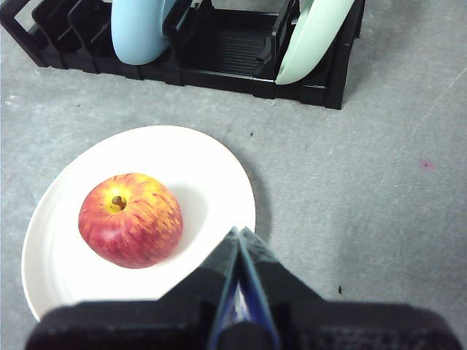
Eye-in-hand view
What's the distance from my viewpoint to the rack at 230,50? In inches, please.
Estimated at 15.4 inches.
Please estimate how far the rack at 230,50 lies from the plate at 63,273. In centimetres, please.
I'd say 29.2 centimetres.
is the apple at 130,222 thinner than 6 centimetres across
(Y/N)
N
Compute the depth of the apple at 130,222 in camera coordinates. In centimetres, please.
Roughly 23.1 centimetres.
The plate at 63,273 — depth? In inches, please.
Roughly 11.1 inches.
